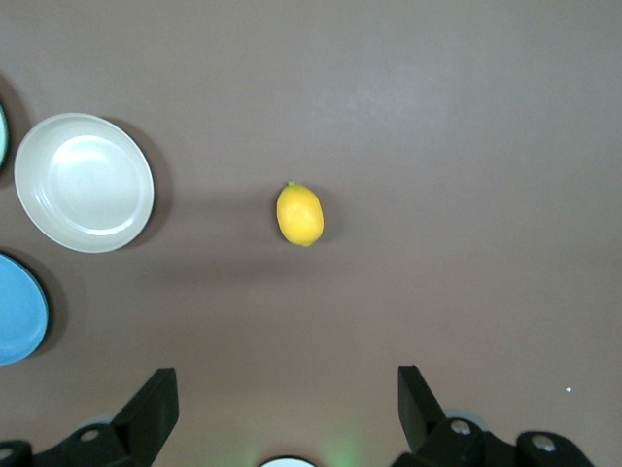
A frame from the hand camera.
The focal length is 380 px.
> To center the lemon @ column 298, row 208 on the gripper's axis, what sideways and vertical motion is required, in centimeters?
0.5 centimeters left, then 5.5 centimeters up.
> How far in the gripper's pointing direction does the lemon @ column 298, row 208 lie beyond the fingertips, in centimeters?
34.5 centimeters.
